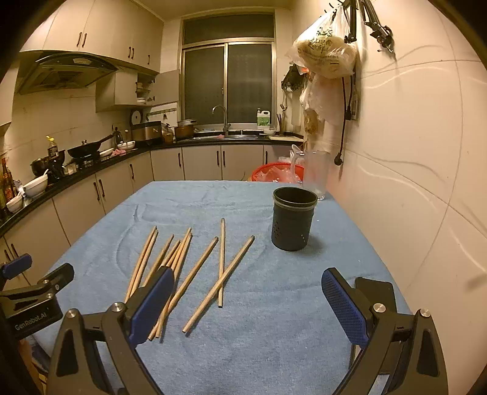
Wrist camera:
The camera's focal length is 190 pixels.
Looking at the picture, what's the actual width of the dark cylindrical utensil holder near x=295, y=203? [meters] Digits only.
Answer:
0.069
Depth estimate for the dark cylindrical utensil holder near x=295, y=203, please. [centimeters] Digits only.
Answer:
29.8
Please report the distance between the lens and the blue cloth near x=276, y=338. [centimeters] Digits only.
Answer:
18.9
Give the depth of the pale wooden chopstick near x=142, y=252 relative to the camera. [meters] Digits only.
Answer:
0.314
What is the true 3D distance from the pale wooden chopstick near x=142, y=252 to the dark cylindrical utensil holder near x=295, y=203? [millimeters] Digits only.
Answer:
292
